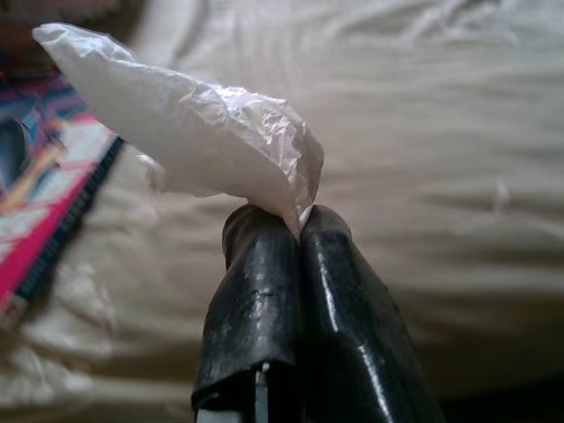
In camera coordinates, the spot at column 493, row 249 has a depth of 0.219m.
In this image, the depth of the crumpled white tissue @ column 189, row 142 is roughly 0.084m.
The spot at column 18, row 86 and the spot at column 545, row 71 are 0.457m apart.
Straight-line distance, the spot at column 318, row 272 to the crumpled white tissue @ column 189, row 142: 0.045m.
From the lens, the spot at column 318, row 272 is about 0.062m away.
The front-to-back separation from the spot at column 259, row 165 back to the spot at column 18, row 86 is 0.222m.
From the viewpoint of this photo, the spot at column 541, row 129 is 0.266m away.
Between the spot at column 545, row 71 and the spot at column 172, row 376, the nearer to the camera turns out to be the spot at column 172, row 376.
